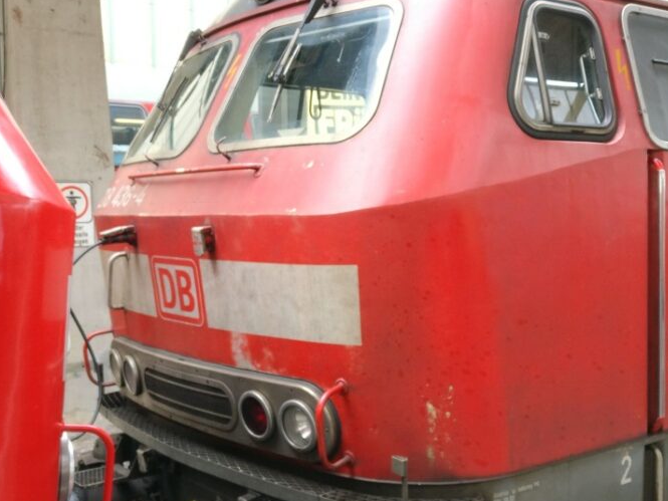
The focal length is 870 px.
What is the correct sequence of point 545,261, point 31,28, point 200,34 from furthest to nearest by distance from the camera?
point 31,28 > point 200,34 > point 545,261

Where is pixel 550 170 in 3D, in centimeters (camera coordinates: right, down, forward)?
(72, -27, 285)

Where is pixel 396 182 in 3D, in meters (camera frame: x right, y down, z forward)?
(0.19, -0.21, 2.69)

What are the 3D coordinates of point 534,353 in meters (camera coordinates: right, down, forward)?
(0.65, 0.33, 2.80)

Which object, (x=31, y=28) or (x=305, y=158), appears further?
(x=31, y=28)

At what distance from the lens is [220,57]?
3836mm

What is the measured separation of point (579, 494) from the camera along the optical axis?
2.97 metres

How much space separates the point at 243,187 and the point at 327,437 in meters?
0.94

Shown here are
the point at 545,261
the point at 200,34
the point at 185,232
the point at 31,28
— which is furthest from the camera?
the point at 31,28

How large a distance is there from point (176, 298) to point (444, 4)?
5.08 feet

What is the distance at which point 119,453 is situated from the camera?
4177mm

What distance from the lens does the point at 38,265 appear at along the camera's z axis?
1.73 metres

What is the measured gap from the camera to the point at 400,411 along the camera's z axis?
2755 mm

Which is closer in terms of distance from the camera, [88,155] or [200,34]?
[200,34]

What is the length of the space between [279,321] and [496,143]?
95cm

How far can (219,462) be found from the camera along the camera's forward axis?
3274 mm

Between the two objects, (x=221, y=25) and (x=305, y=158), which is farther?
(x=221, y=25)

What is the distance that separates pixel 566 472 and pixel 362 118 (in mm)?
1372

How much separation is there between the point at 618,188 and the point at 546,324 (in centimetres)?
59

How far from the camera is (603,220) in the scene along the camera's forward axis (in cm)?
299

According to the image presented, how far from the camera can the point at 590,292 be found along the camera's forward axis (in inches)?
116

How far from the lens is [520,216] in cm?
276

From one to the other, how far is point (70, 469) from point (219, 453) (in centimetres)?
134
